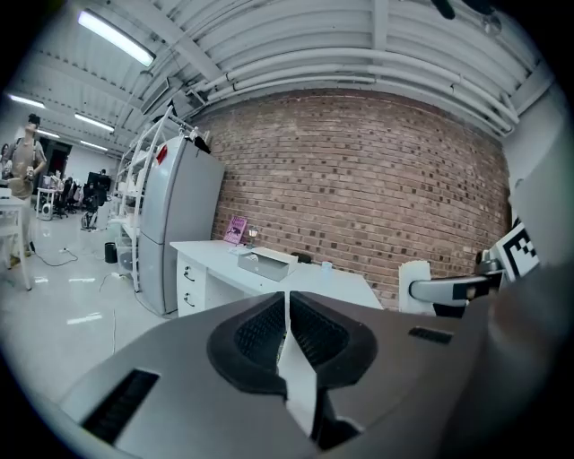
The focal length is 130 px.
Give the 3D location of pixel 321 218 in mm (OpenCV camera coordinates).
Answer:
(271, -72, 1022)

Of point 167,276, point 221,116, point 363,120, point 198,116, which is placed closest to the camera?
point 167,276

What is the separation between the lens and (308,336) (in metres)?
0.077

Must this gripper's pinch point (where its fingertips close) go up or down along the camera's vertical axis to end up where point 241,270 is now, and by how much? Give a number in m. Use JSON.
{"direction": "down", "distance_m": 0.152}

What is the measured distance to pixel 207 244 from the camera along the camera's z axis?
3.067ft

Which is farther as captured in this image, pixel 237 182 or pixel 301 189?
pixel 237 182

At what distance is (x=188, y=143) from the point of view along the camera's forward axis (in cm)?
81.4

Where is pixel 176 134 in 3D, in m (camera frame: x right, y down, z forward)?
(-1.155, -0.985, 1.014)

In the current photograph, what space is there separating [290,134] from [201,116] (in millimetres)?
1782

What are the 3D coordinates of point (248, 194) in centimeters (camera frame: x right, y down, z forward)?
(-35.3, -31.7, 123.2)

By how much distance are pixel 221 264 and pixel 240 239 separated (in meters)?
0.562

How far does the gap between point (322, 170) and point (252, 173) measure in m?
0.654

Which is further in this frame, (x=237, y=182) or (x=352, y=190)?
(x=237, y=182)

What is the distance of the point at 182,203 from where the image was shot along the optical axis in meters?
0.910

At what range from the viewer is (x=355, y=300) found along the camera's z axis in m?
0.490

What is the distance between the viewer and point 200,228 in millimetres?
1132

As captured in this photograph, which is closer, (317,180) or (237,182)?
(317,180)

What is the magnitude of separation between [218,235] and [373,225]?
142.0 cm

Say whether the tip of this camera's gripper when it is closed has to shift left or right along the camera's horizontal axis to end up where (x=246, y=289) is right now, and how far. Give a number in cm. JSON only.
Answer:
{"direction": "left", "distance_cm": 16.6}

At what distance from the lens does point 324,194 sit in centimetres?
102.4

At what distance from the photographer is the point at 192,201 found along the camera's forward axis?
0.992 metres

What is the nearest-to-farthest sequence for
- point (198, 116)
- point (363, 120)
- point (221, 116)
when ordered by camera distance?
point (363, 120) → point (221, 116) → point (198, 116)

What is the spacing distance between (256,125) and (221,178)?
2.323 feet

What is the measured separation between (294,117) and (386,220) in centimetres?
126.7

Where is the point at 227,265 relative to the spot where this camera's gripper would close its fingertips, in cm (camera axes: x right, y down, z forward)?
(-30.2, 13.7, 52.1)

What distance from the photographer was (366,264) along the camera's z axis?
0.905 m

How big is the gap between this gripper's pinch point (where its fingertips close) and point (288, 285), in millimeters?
489
